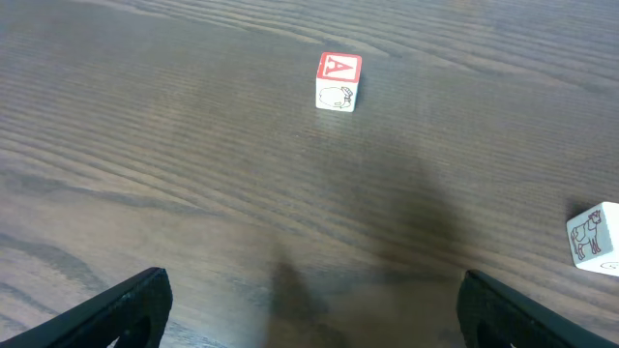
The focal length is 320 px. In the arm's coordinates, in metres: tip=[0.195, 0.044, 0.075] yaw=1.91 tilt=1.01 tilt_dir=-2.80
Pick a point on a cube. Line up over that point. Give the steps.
Cube: pixel (338, 75)
Spot straight below the gripper: (310, 321)
Error right in the picture ≈ 0.019 m
Error up in the picture ≈ 0.157 m
Picture right, in the arm's axes = (cos(yaw), sin(yaw)) = (cos(1.91), sin(1.91)) = (-0.333, 0.943)
Picture up, in the arm's axes = (-sin(yaw), cos(yaw)) = (-0.943, -0.333)
Move = error right × picture right + error up × picture up = 0.019 × (-0.333, 0.943) + 0.157 × (-0.943, -0.333) = (-0.154, -0.034) m
Target = tip + move = (0.195, 0.044) + (-0.154, -0.034) = (0.041, 0.010) m
Distance to move = √((-0.154)² + (-0.034)²) = 0.158 m
Already lined up (within 0.02 m)? 0.158 ≥ 0.02, so no
